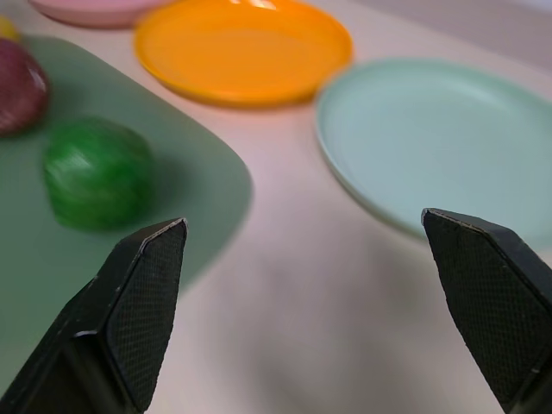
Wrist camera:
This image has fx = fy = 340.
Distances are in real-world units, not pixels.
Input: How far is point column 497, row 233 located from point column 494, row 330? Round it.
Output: about 0.02 metres
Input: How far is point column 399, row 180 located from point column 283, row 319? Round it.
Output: about 0.12 metres
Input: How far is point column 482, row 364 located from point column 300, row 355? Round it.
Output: about 0.09 metres
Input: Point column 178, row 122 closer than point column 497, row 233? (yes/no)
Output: no
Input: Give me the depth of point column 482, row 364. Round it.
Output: about 0.07 metres
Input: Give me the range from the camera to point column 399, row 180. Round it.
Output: about 0.23 metres
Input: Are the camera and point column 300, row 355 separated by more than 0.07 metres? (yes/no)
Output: yes
